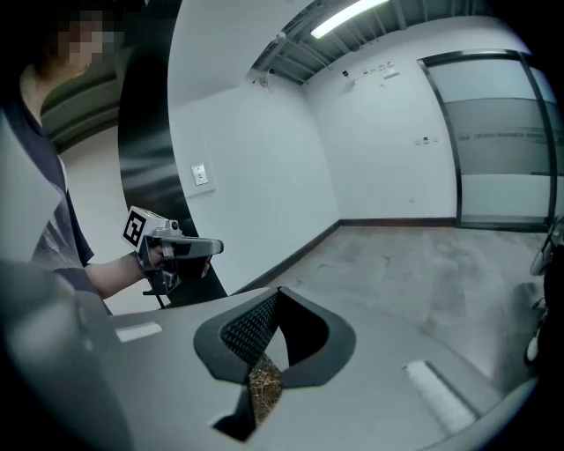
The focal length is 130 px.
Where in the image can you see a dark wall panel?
(145,133)

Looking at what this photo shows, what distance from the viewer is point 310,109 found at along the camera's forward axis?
233.7 cm

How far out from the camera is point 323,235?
239.6 cm

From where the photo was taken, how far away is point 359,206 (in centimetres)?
235.1

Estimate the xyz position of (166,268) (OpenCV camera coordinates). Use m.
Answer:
(-0.205, 0.083, 0.189)

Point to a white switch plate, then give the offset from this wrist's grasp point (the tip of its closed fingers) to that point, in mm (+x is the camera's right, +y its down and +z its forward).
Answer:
[201, 175], offset (-813, -525, 1103)

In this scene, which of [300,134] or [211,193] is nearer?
[211,193]

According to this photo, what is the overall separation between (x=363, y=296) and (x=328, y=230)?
1572 mm

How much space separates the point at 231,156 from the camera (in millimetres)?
1396

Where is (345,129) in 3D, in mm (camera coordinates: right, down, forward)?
(1162, -1687, 2035)

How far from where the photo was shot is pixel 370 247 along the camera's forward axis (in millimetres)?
1683

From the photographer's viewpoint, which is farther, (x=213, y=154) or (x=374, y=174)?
(x=374, y=174)

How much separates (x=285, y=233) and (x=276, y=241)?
18.1 centimetres

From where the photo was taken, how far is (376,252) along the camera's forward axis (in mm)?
1519

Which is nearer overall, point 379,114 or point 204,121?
point 204,121

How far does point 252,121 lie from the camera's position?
1543 millimetres

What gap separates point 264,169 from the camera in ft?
5.478

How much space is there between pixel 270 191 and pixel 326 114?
6.781 ft

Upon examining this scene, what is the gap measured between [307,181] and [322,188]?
0.426m
